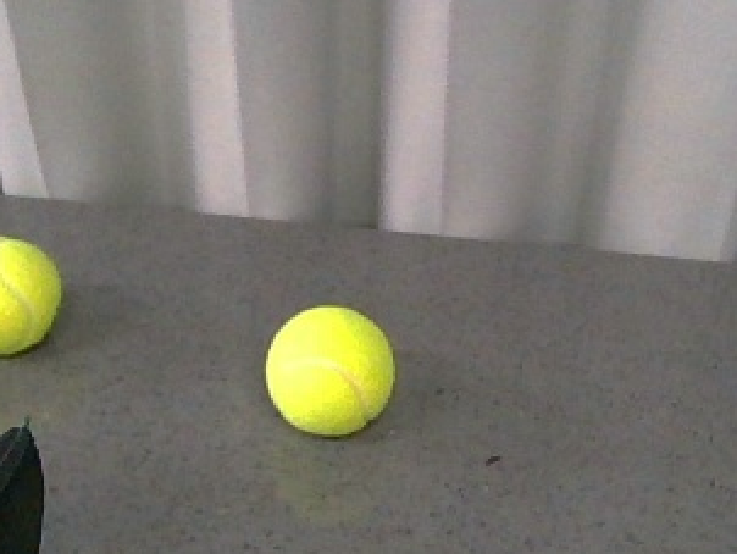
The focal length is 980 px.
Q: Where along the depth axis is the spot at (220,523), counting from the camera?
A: The camera is 46.5 cm from the spot at (220,523).
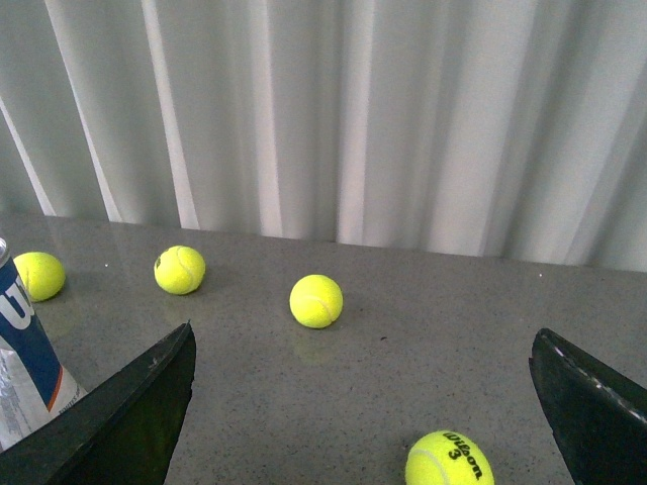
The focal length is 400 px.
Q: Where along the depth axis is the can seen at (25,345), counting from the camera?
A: The camera is 27.1 cm from the can seen at (25,345).
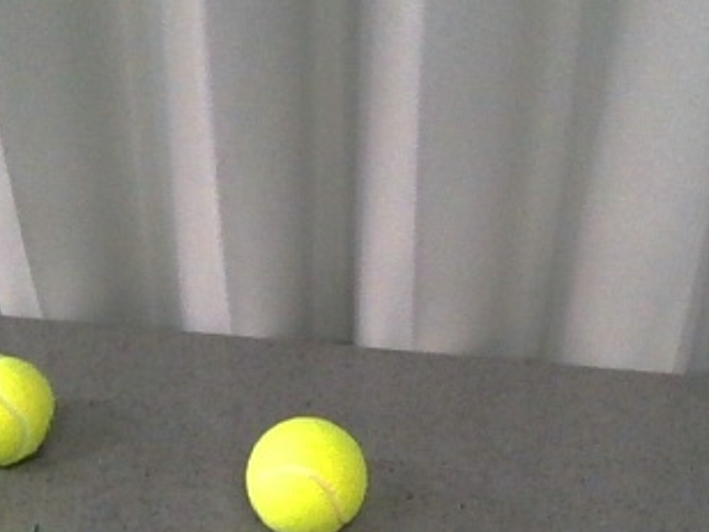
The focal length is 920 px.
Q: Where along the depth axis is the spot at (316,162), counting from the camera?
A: The camera is 65.9 cm from the spot at (316,162).
